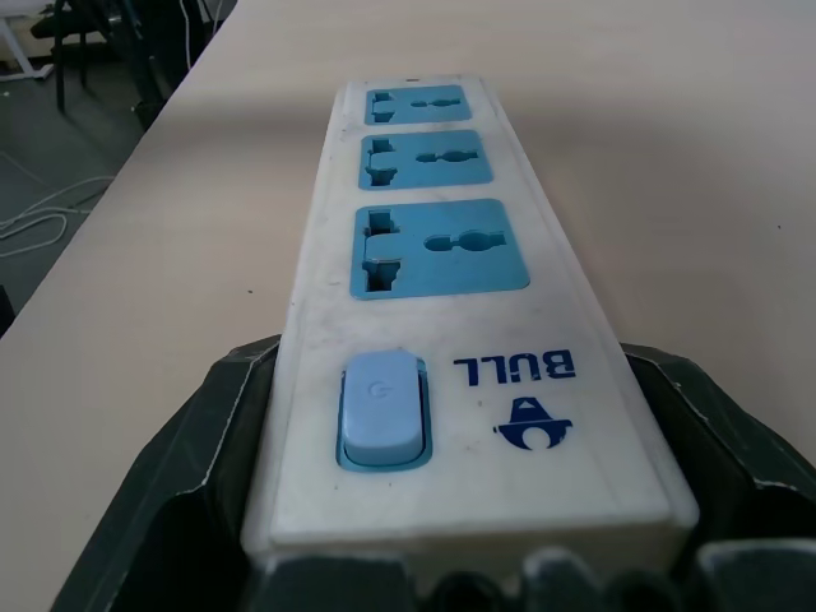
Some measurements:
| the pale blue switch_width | 0.4 in. |
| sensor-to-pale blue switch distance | 2.6 in. |
